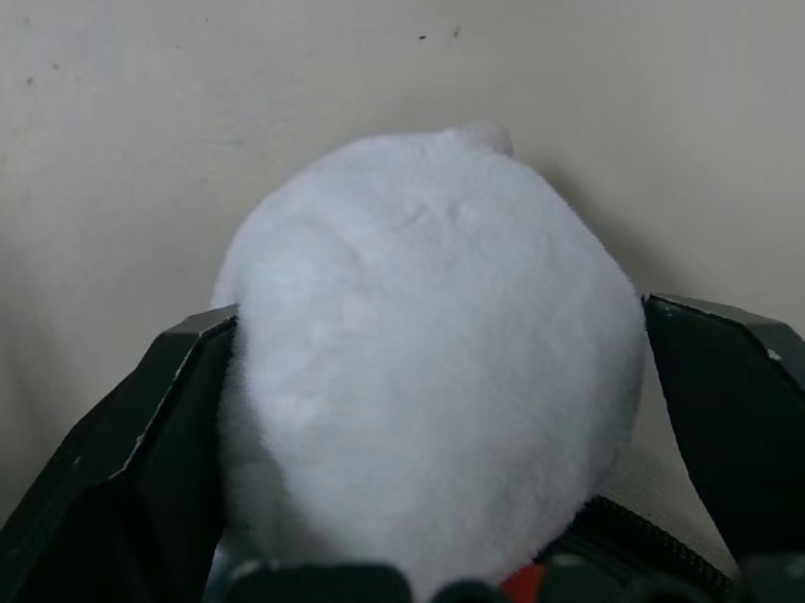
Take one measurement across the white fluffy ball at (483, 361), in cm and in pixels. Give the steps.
Actual size ~ 6.1 cm
Endpoints: (233, 363), (644, 361)
Apparent size = sqrt((644 - 233)**2 + (363 - 361)**2) = 411 px
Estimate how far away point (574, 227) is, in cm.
9.1
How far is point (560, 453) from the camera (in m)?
0.073
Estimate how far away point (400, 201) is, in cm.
8.7
